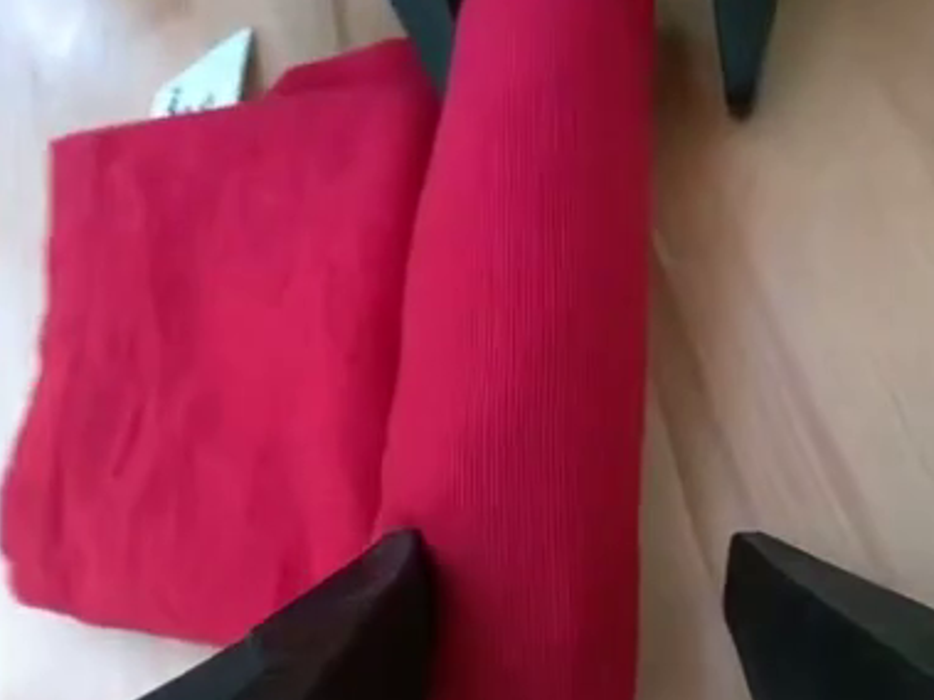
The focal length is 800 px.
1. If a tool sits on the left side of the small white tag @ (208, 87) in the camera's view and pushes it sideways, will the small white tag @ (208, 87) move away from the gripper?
No
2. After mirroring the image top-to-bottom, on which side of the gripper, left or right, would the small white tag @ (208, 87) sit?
Left
